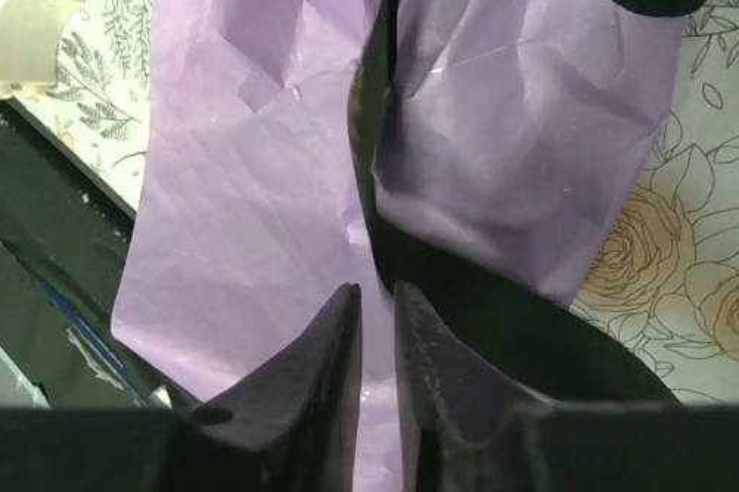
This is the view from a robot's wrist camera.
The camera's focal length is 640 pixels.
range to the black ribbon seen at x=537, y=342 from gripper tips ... 0.04 meters
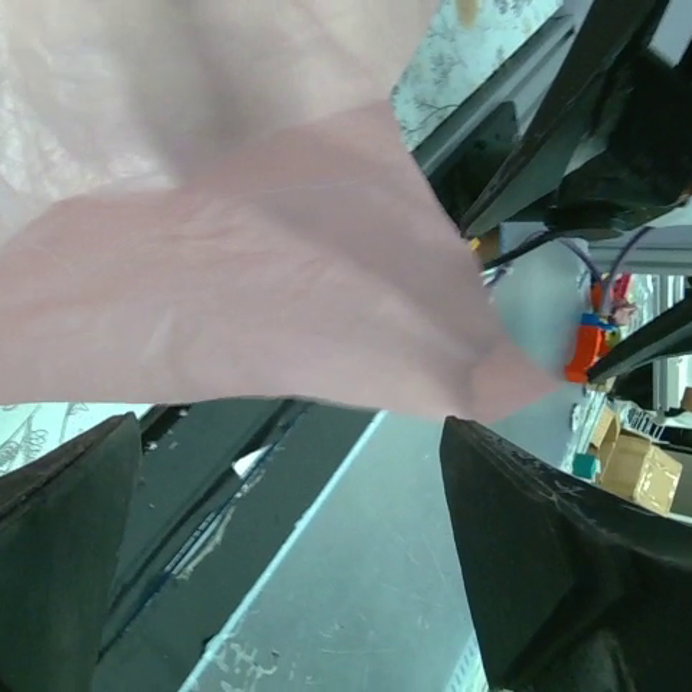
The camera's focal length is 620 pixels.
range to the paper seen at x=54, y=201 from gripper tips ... 0.15 meters
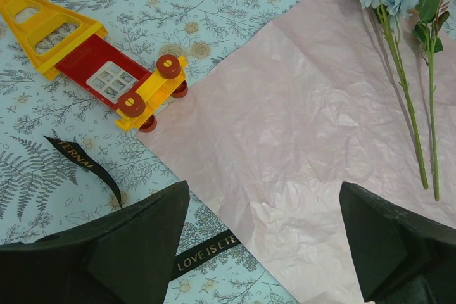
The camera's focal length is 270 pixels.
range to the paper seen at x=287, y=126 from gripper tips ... 0.26 meters
